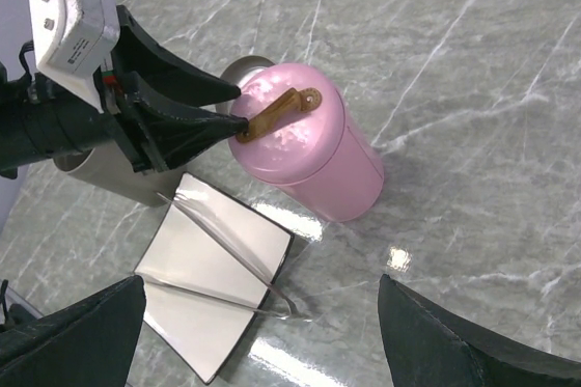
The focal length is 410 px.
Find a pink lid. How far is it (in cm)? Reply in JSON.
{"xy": [292, 154], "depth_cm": 34.9}
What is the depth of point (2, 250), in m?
0.831
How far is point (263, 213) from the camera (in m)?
0.547
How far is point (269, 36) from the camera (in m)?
0.614
